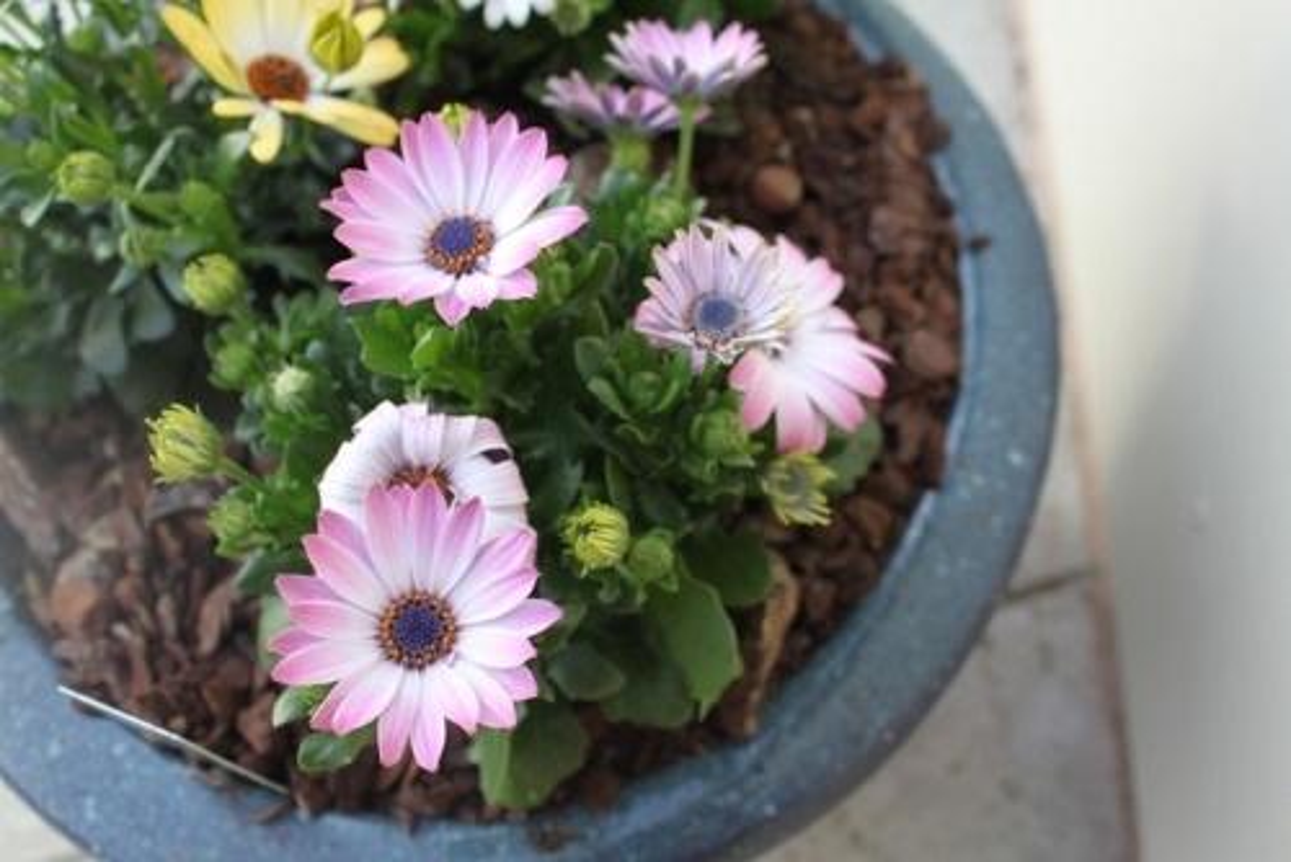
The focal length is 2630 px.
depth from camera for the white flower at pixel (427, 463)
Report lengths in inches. 22.6 inches, roughly.
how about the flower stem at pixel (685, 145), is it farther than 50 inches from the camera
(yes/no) no
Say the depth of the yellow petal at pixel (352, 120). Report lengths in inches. Close to 24.8 inches.
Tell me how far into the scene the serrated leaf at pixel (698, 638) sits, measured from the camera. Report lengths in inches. The camera is 24.8 inches from the serrated leaf at pixel (698, 638).
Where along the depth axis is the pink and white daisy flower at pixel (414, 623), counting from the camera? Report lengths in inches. Around 21.7 inches.
